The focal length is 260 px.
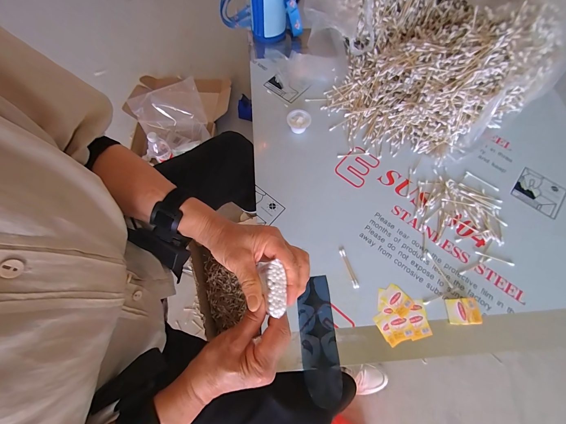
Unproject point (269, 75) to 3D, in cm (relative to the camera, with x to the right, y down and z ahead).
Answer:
(-3.4, -35.0, 65.5)

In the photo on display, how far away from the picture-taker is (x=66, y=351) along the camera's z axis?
180mm

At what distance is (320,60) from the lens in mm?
662

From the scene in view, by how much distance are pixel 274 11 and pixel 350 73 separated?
9.97 inches

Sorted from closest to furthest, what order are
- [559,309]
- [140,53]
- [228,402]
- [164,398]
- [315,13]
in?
[164,398] → [228,402] → [559,309] → [315,13] → [140,53]

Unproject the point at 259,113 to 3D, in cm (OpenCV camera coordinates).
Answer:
(-5.7, -23.8, 61.9)

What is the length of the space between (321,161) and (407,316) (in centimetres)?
34.4

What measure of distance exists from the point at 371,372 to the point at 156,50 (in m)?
2.08

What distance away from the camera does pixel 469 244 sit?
0.50 metres

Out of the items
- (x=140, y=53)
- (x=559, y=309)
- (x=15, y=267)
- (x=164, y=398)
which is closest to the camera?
(x=15, y=267)

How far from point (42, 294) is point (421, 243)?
0.54 metres

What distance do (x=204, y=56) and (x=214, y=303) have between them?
5.082 ft

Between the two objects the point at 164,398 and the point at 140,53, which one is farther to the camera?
the point at 140,53

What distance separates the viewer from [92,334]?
0.20 m

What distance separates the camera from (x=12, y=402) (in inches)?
5.86

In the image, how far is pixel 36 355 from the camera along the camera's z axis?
16.3 cm

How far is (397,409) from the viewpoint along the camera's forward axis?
30.23 inches

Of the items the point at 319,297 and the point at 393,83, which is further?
the point at 393,83

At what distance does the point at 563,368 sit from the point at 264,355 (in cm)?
113.4

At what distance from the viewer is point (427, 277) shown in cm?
47.4

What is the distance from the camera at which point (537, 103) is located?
0.62m

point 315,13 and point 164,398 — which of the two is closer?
point 164,398

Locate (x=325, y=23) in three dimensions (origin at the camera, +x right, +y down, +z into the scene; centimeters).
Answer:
(9.8, -43.9, 59.4)
